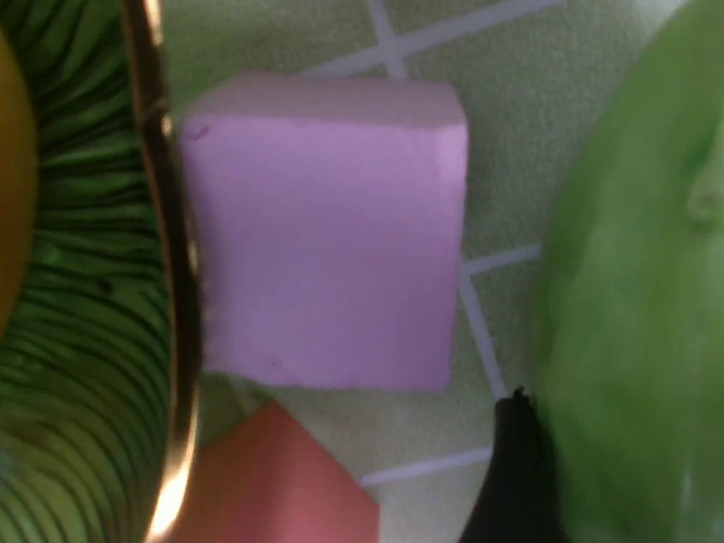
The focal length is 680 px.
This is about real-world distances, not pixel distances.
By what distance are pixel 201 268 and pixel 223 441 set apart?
5.6cm

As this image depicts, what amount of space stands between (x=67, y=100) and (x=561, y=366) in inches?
3.24

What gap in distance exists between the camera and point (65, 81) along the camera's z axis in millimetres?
106

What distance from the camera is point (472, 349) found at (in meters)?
0.134

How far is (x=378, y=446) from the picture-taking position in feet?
0.478

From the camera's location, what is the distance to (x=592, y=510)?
0.088 meters

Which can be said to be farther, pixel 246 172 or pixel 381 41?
pixel 381 41

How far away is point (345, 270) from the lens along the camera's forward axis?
3.68 inches

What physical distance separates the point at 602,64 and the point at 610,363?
0.053 meters

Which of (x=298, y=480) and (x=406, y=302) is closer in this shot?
(x=406, y=302)

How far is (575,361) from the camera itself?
91 millimetres

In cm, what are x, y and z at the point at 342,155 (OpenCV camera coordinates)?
(-0.3, -1.5, 8.8)

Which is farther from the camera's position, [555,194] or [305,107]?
[555,194]

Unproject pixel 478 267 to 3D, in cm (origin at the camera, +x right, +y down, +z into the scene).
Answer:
(2.2, -0.1, 12.7)

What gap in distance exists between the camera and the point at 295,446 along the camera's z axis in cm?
13.4

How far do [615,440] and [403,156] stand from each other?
0.149ft

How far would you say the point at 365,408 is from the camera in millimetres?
142

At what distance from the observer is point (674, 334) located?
8.0 centimetres

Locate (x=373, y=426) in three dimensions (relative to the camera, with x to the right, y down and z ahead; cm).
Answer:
(0.2, 3.3, 14.4)

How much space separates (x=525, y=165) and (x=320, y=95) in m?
0.040
